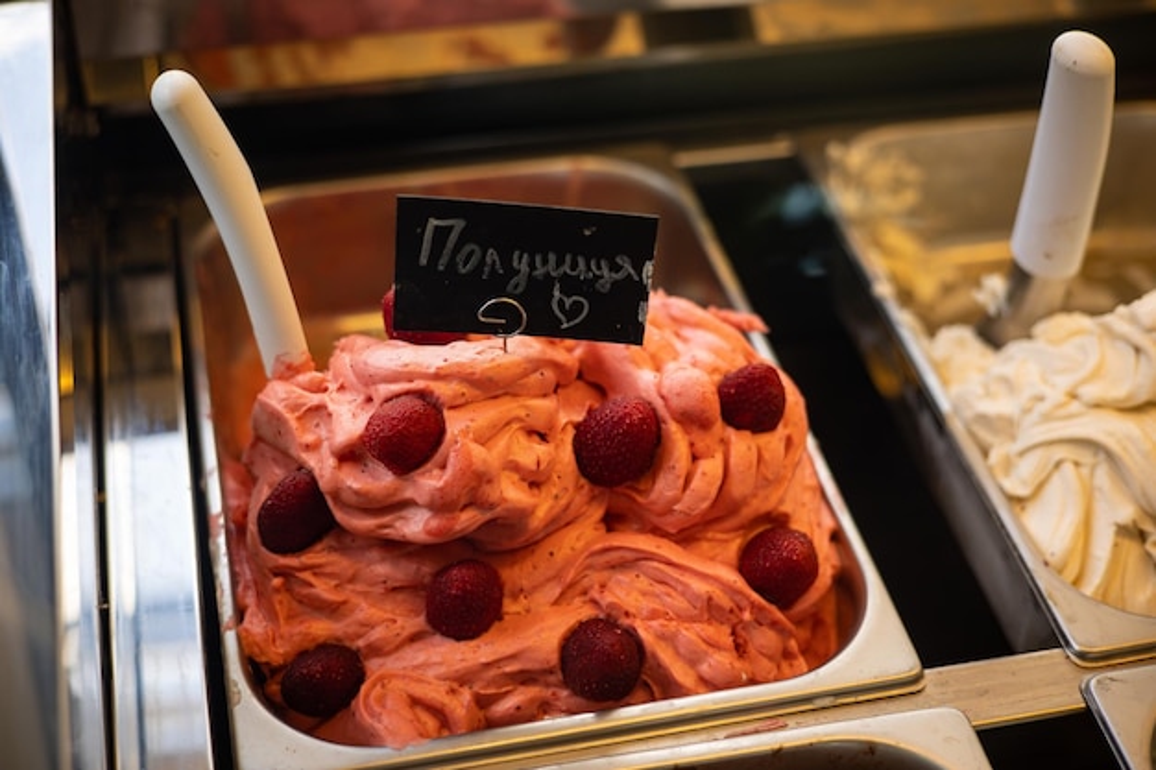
Estimate the whole strawberry at (617,440)'s real width, not how big it looks in the image. (in m) -> About 0.025 metres, judging by the image.
Say how far the black chalkboard sign at (521,268) is from the white scoop handle at (233,215). (in m) -> It's about 0.090 metres.
Compute the real length of the black chalkboard sign. (in m) -> That's around 0.077 metres.
